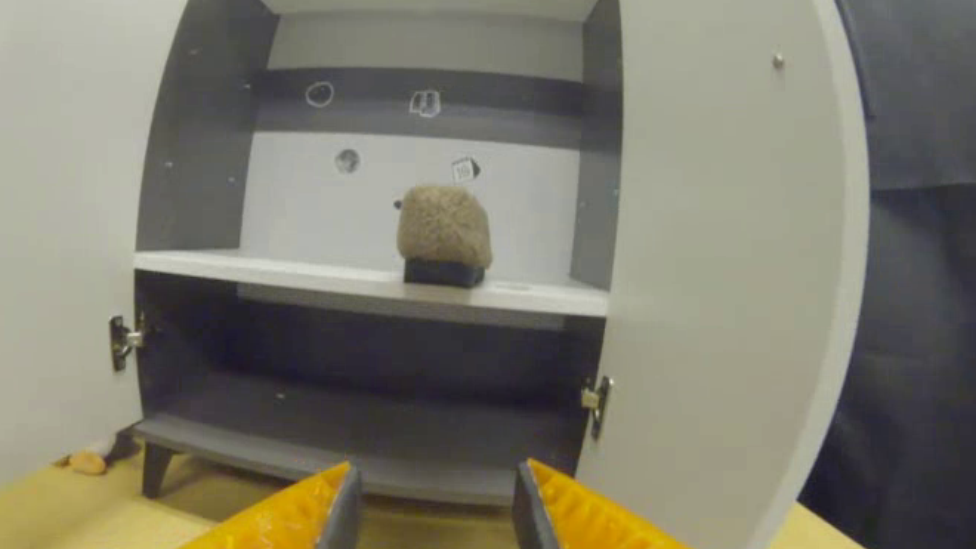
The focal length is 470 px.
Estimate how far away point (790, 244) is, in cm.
15.1
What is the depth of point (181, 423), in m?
0.42
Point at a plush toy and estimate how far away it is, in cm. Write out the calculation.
Location: (442, 215)
Edges: (397, 236), (488, 236)
Size in pixels = 488 - 397 = 91 px
Physical size ≈ 6.7 cm
Depth = focal length * physical size / size in pixels = 470 * 6.7 / 91 = 34.6 cm
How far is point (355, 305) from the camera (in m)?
0.63
